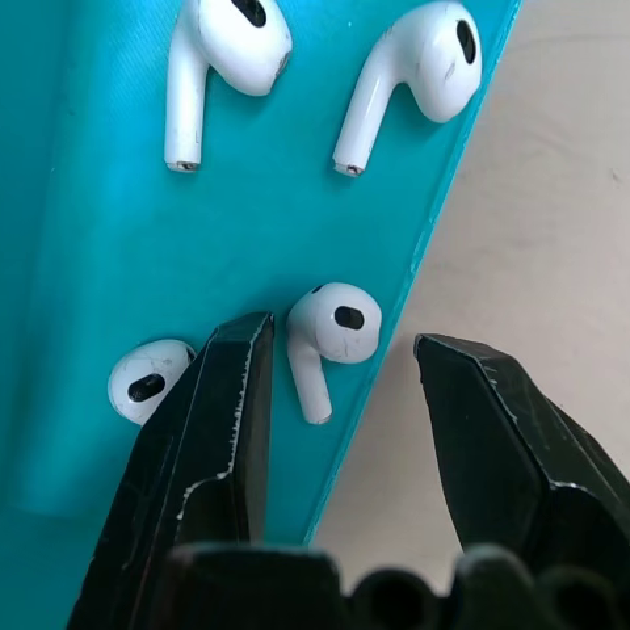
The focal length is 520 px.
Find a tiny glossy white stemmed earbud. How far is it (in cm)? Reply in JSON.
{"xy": [335, 322], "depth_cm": 9.5}
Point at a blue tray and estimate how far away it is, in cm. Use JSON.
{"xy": [80, 252], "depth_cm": 9.7}
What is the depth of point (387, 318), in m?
0.107
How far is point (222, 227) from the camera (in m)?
0.098
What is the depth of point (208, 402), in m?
0.071
